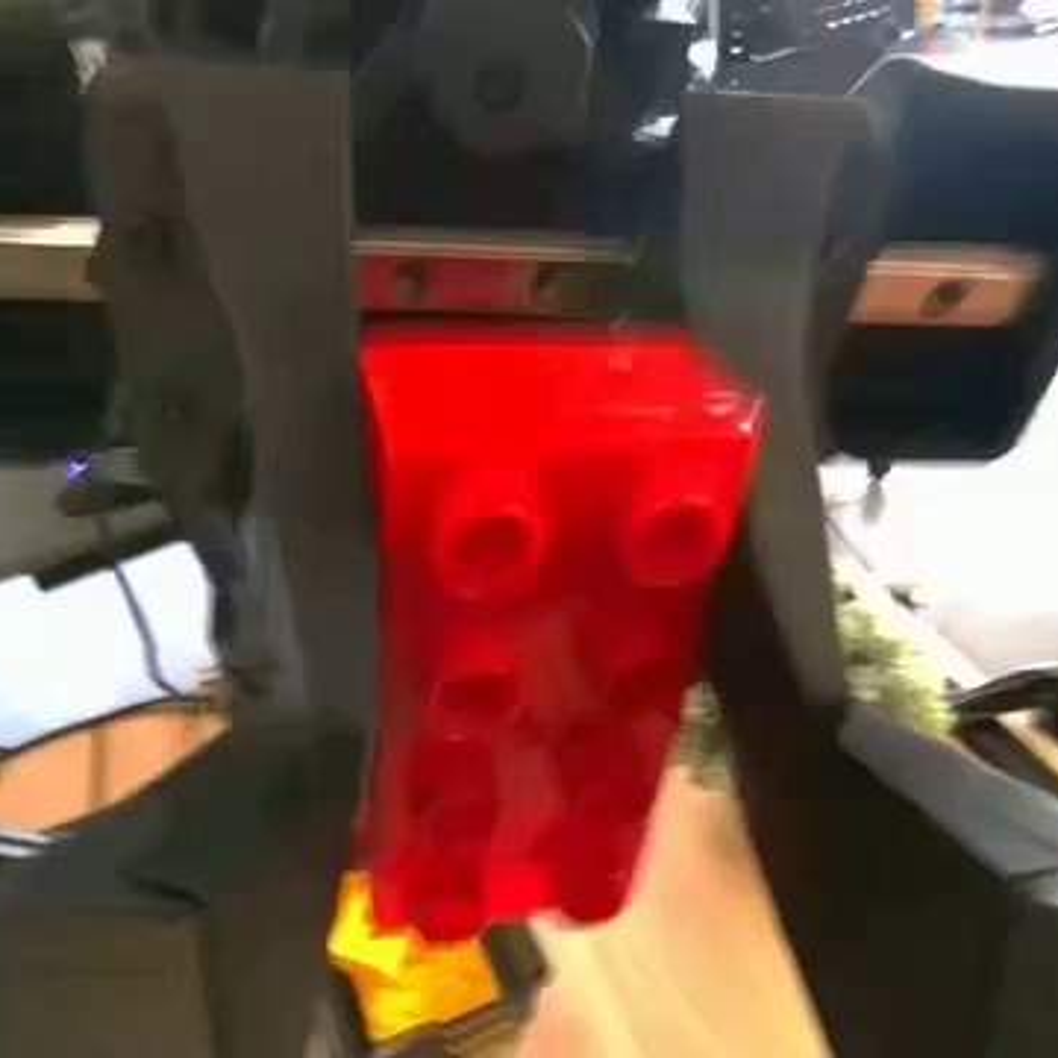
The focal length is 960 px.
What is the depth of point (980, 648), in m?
1.771
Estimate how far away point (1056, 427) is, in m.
2.273
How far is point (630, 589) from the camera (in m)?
0.087
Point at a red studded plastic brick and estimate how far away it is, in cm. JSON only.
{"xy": [565, 442], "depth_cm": 7.9}
